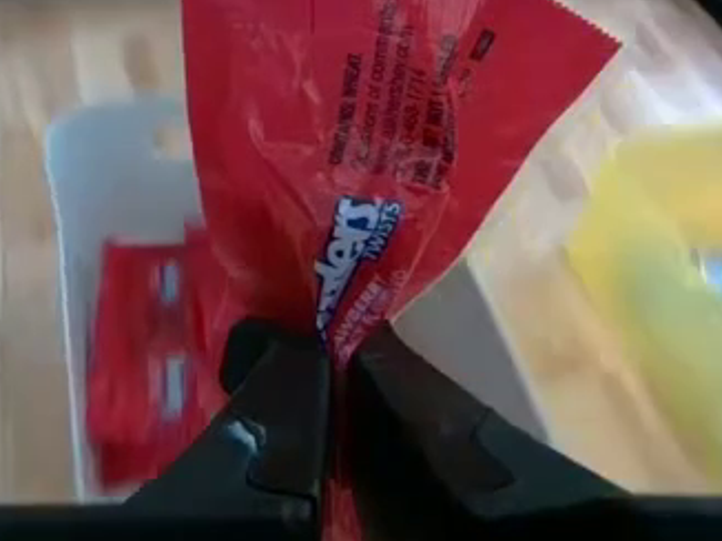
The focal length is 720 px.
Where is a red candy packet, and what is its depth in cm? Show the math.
Position in the image: (393, 65)
Edges: (184, 24), (484, 216)
Size in pixels = sqrt((484 - 184)^2 + (216 - 24)^2) = 356 px
Real size ≈ 4.9 cm
Depth = focal length * real size / size in pixels = 720 * 4.9 / 356 = 9.9 cm
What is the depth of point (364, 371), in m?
0.089
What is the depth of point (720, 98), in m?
0.460
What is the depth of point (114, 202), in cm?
30.7
